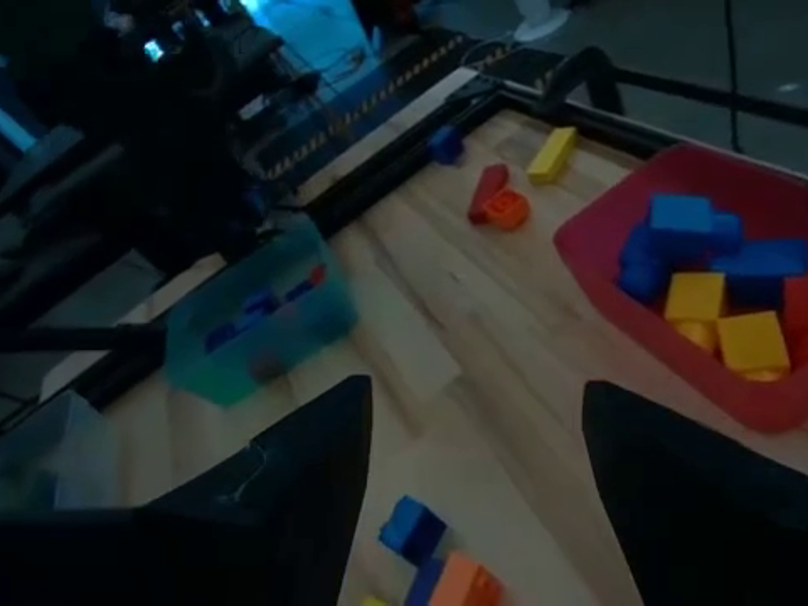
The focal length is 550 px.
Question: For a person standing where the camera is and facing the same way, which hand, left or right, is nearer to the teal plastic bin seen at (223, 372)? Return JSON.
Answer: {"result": "left"}

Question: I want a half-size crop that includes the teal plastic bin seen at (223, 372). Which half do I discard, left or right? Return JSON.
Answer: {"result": "right"}

